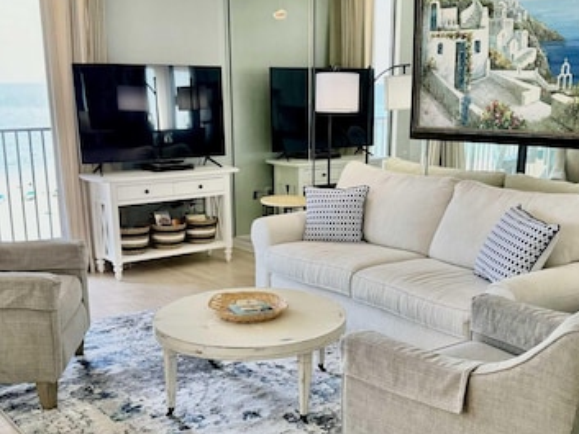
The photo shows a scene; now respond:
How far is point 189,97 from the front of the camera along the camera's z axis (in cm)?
586

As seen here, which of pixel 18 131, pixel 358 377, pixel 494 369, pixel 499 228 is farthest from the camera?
pixel 18 131

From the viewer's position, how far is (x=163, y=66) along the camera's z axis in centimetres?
568

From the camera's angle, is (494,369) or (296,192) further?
(296,192)

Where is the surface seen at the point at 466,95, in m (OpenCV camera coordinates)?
(1.10, -0.74, 4.37)

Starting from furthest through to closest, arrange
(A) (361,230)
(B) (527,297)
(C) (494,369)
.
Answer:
1. (A) (361,230)
2. (B) (527,297)
3. (C) (494,369)

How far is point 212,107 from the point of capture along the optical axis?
5977 millimetres

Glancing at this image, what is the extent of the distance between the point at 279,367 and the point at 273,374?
9 cm

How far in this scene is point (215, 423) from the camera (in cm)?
295

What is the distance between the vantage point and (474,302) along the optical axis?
2559 mm

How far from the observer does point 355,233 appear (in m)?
4.28

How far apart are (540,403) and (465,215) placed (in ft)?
7.12

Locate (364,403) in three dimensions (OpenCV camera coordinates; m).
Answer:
(0.24, 0.60, 2.17)

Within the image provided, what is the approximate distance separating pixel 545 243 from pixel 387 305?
81 centimetres

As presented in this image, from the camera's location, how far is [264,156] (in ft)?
21.0

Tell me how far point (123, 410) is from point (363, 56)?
359 centimetres

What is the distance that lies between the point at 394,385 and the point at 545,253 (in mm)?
1451

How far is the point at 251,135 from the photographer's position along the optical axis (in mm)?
6337

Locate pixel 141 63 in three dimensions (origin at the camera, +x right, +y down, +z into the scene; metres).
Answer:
(-1.21, -1.26, 5.89)

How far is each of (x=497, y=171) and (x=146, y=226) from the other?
2899mm

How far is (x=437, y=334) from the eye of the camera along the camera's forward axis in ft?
10.5

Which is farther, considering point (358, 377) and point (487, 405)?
point (358, 377)

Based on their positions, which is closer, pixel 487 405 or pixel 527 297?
pixel 487 405
